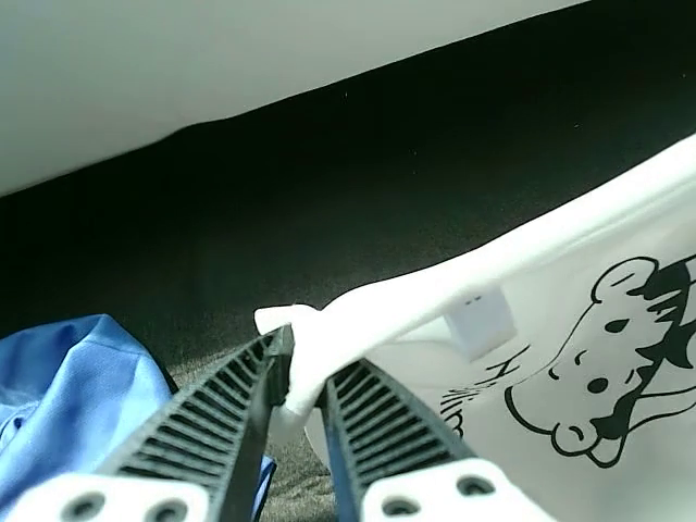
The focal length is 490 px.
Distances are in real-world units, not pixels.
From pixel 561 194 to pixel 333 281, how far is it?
0.165 meters

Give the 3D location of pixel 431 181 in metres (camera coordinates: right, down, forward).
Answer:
(0.069, -0.053, 0.360)

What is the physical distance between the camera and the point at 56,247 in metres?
0.413

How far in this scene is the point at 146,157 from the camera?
17.04 inches

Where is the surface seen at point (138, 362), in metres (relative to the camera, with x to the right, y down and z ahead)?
(-0.136, 0.075, 0.343)

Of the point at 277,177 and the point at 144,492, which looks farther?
the point at 277,177

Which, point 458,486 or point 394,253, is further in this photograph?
point 394,253

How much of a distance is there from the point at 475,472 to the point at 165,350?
311 millimetres

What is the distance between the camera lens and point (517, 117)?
14.39 inches

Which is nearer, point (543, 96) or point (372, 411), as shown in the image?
point (372, 411)

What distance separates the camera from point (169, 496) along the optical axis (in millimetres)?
70

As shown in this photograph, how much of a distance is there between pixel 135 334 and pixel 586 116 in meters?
0.361

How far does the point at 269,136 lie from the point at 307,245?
4.35 inches

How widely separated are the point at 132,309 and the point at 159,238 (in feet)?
0.194

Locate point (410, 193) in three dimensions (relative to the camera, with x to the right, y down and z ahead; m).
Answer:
(0.054, -0.044, 0.360)

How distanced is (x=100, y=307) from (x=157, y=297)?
0.047m

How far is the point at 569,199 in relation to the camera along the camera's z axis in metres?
0.331

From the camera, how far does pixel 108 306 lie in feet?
1.241

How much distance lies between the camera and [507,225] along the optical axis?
1.096ft

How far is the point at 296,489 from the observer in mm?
299

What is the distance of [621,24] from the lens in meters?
0.379
